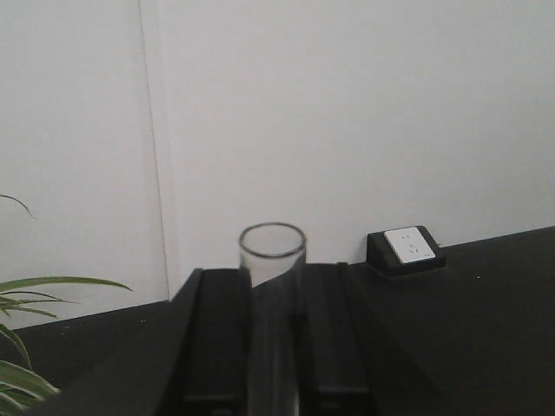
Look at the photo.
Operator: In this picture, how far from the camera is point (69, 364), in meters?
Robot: 0.661 meters
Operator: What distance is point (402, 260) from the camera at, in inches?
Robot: 36.5 inches
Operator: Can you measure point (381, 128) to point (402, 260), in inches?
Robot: 11.2 inches
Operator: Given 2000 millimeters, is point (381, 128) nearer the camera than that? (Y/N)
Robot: Y
